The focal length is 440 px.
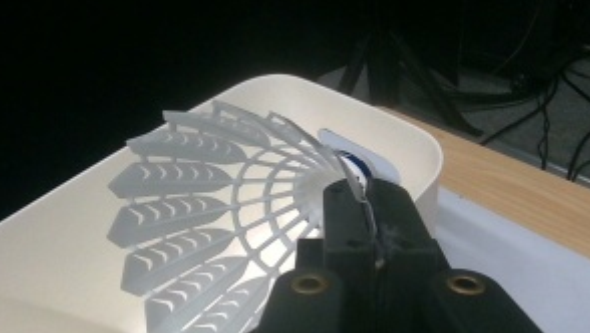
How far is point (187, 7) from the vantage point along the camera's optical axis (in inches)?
46.63

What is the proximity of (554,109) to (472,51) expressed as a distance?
349 millimetres

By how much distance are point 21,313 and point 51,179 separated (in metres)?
0.99

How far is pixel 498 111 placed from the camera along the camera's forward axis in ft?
4.94

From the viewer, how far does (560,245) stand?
344 millimetres

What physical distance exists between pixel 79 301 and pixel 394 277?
0.31m

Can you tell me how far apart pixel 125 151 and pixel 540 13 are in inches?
52.78

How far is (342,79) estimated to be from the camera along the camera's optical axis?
5.080 feet

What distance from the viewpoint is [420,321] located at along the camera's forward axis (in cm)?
7.3

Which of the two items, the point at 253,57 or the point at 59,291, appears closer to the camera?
the point at 59,291

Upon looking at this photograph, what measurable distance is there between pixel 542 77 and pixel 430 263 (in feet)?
5.59

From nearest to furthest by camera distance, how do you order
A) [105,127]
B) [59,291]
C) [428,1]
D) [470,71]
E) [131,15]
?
[59,291], [131,15], [105,127], [428,1], [470,71]

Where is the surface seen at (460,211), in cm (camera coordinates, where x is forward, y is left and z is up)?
(39.3, -15.3, -4.2)

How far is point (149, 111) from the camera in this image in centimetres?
124.6

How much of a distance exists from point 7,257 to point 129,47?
963 millimetres

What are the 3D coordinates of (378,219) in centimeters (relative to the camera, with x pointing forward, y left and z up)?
(9.1, -1.8, -1.1)

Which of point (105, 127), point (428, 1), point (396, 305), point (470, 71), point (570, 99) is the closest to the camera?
point (396, 305)

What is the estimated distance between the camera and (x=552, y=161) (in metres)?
1.28

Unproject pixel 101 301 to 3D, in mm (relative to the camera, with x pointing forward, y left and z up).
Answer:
(334, 147, -104)

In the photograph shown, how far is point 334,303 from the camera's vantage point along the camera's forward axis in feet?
0.22

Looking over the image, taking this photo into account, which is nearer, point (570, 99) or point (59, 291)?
point (59, 291)

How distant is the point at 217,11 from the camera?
48.77 inches

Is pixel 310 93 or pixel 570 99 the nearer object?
pixel 310 93
